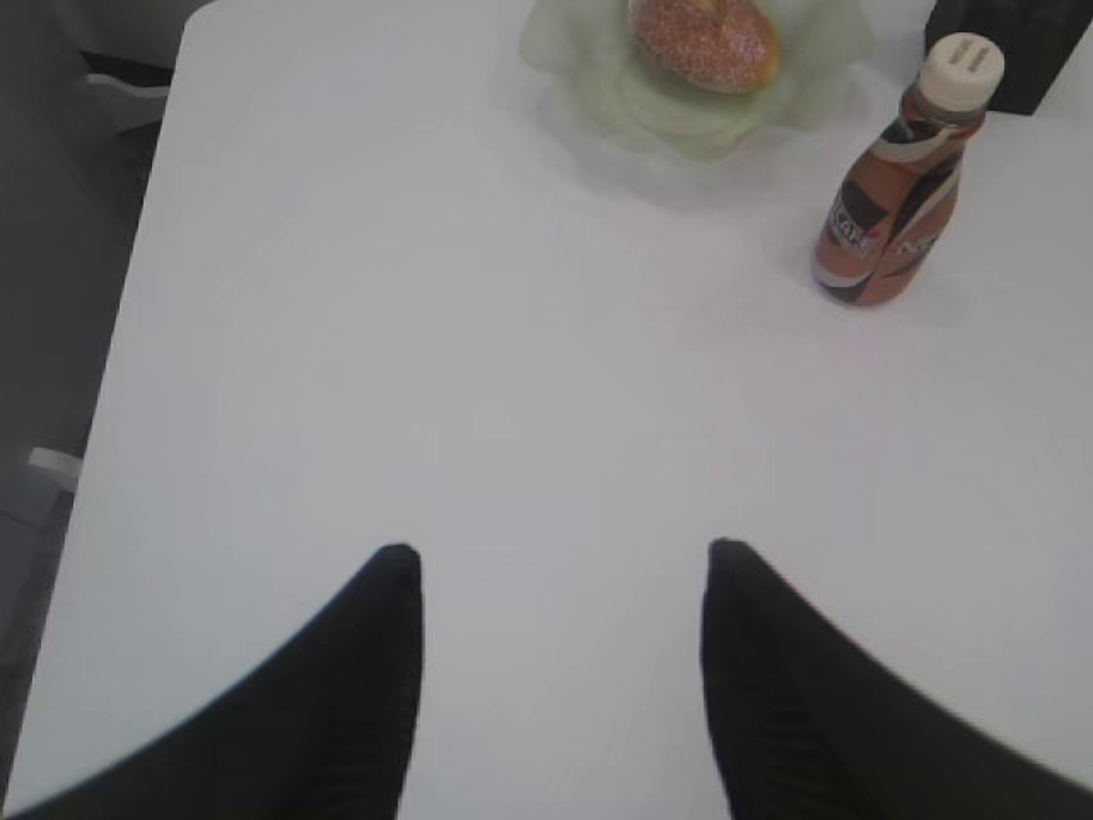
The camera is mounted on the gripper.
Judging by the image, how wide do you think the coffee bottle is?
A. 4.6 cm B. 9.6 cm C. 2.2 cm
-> A
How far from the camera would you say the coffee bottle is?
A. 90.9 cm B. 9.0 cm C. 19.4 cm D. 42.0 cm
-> D
